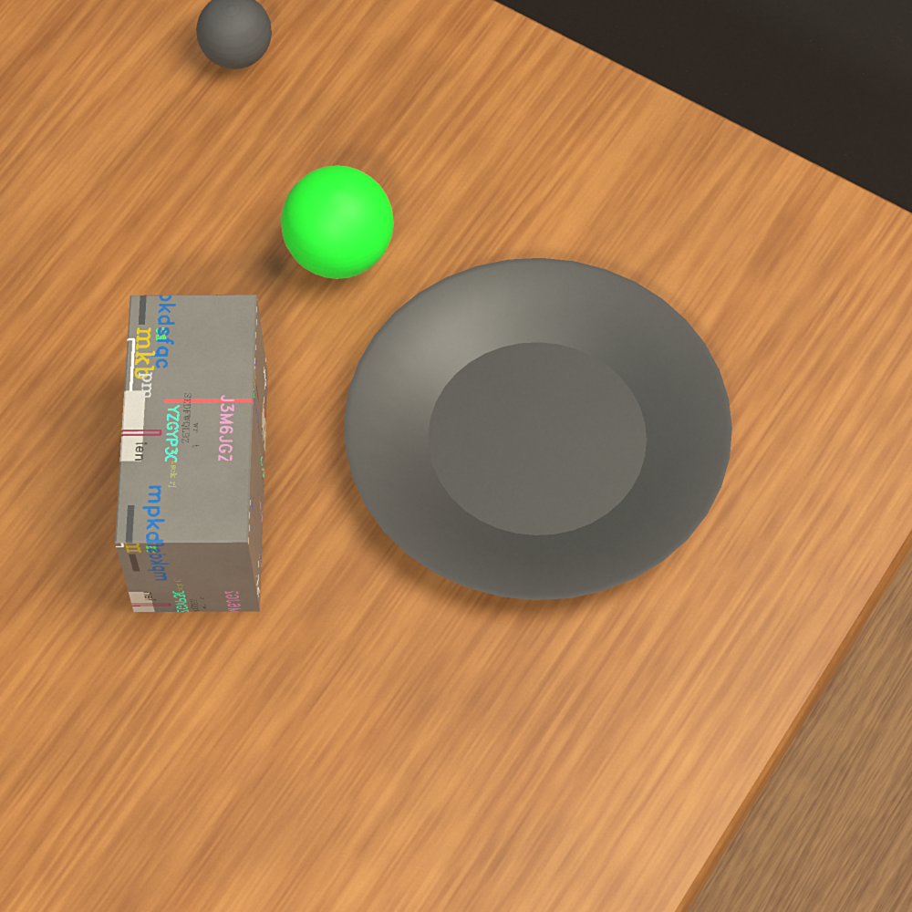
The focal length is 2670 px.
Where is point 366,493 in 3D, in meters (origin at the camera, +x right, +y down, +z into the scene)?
(-0.043, 0.018, 1.287)

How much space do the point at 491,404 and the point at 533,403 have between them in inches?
0.84

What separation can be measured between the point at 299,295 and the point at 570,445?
0.16 meters

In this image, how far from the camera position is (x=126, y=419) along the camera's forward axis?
123.9 centimetres

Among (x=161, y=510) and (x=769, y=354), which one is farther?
(x=769, y=354)

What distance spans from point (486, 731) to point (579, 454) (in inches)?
5.96

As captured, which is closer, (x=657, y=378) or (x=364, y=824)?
(x=364, y=824)

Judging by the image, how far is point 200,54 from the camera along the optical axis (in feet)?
4.69

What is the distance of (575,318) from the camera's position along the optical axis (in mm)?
1342

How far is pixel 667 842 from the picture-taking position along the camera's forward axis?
1.22 metres

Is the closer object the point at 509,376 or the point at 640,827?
the point at 640,827

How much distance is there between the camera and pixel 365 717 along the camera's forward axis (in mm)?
1254

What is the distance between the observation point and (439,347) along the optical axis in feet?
4.38

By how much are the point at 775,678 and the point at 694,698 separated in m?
0.04

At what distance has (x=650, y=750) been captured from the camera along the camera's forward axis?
1.25 m

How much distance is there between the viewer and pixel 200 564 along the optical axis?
1.23 meters

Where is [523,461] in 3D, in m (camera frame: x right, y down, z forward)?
(0.033, 0.002, 1.311)
